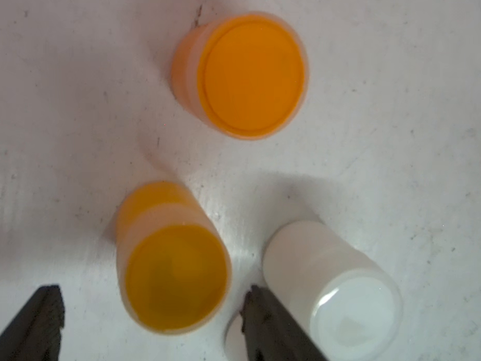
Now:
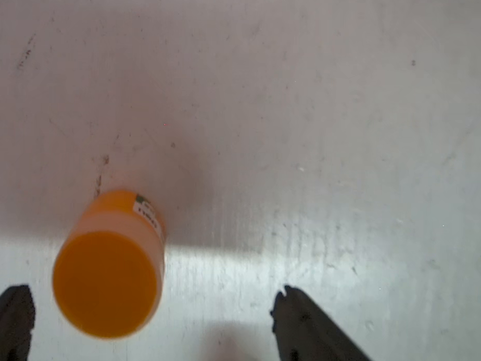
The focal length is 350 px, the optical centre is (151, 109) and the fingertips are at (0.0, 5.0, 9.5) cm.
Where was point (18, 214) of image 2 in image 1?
[103, 35]
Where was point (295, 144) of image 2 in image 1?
[386, 5]
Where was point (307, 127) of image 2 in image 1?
out of view
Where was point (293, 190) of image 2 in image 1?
[377, 50]
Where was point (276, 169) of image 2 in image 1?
[366, 27]
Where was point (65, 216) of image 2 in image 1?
[158, 46]
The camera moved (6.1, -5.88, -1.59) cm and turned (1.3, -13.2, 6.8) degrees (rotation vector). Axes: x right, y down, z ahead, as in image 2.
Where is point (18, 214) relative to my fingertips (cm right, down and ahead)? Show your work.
In image 1: (103, 35)
Lens distortion: small
Without the rotation = (103, 35) rotated by (-1.3, 13.2, -6.8) degrees = (176, 45)
Parallax in y = 45 − 214 = -169 px
Pixels from centre = 45 − 109 = -64 px
Depth = (focal length × move down − pixels from centre × move ahead) ÷ parallax = (350 × (-5.88) − (-64) × (-1.59)) ÷ (-169) = (-2058 − 101.76) ÷ (-169) = -2159.76 ÷ (-169) = 12.8 cm
Right of the camera ≈ -4.9 cm
Down from the camera ≈ 3.6 cm
From the fingertips = (right, down, depth) − fingertips = (-4.9, 3.6, 12.8) − (0.0, 5.0, 9.5) = (-4.9, -1.4, 3.3) cm
If I closed now, would that point be between the fingertips? no
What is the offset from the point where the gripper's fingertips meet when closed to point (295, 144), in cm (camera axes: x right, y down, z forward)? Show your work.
In image 1: (386, 5)
Lens distortion: small
Without the rotation = (386, 5) rotated by (-1.3, 13.2, -6.8) degrees = (506, -45)
Parallax in x = 506 − 295 = 211 px
Pixels from centre = 506 − 151 = 355 px
Depth = (focal length × move right − pixels from centre × move ahead) ÷ parallax = (350 × 6.1 − 355 × (-1.59)) ÷ 211 = (2135 − (-564.45)) ÷ 211 = 2699.45 ÷ 211 = 12.8 cm
Right of the camera = (x − centre x) × depth ÷ focal length = (295 − 151) × 12.8 ÷ 350 = 5.3 cm
Down from the camera = (y − centre y) × depth ÷ focal length = (144 − 109) × 12.8 ÷ 350 = 1.3 cm
From the fingertips = (right, down, depth) − fingertips = (5.3, 1.3, 12.8) − (0.0, 5.0, 9.5) = (5.3, -3.7, 3.3) cm
If I closed now, would that point be between the fingertips? no
